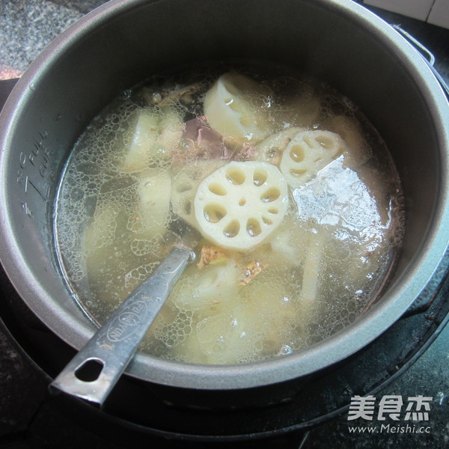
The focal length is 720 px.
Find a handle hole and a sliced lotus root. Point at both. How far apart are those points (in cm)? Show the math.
Handle hole: pixel (89, 370), depth ≈ 36.7 cm
Sliced lotus root: pixel (241, 203), depth ≈ 44.7 cm
Offset across the image ≈ 11.8 cm
Depth offset = 44.7 - 36.7 = 8.0 cm
Total distance = √(offset across the image² + depth offset²) = √(11.8² + 8.0²) = 14.3 cm
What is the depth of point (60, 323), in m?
0.365
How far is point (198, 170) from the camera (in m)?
0.476
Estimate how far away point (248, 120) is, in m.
0.494
